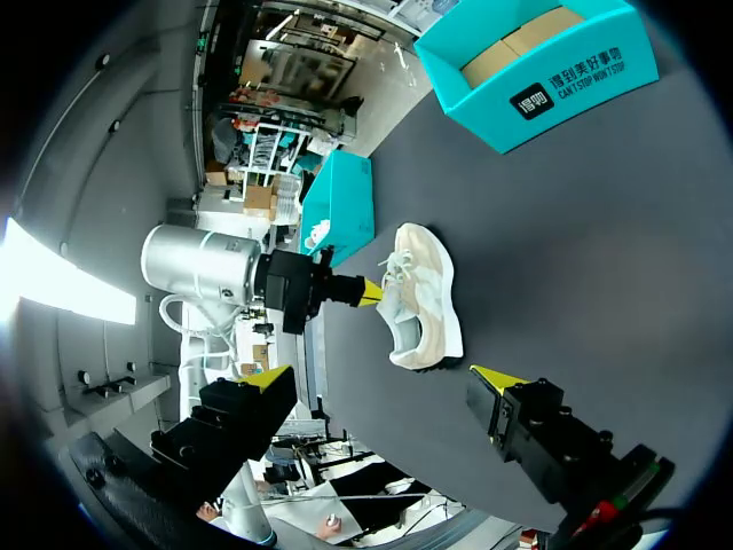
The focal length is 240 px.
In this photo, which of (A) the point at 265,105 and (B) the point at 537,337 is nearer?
(B) the point at 537,337

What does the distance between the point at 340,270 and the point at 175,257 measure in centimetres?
67.0

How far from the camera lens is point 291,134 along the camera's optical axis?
2.903m

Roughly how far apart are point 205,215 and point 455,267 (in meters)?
5.515

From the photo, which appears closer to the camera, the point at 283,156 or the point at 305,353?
the point at 305,353

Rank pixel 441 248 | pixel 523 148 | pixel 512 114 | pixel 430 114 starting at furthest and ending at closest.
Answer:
pixel 430 114
pixel 441 248
pixel 523 148
pixel 512 114

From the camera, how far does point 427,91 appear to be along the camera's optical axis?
1.675 meters

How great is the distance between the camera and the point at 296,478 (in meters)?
3.110

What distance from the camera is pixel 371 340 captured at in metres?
0.669

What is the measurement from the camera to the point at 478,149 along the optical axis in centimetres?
37.8

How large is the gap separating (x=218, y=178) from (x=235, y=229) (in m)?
1.208

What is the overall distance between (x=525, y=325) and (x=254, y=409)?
0.343 metres

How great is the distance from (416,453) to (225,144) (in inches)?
151.84

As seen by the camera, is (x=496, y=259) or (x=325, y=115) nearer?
(x=496, y=259)

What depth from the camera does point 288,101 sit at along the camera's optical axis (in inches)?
98.58

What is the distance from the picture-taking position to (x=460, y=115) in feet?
0.843

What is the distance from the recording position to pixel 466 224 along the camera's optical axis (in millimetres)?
407

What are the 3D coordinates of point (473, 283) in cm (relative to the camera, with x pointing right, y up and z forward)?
(15.5, -0.3, 38.9)

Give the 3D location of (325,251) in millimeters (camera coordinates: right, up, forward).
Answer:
(-78, 42, 324)

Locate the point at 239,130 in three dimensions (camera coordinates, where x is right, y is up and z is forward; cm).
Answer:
(-205.0, 218.5, 249.5)

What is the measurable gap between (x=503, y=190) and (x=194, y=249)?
473mm

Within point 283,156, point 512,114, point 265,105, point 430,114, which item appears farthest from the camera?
point 283,156

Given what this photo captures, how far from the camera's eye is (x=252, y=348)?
3.988 m
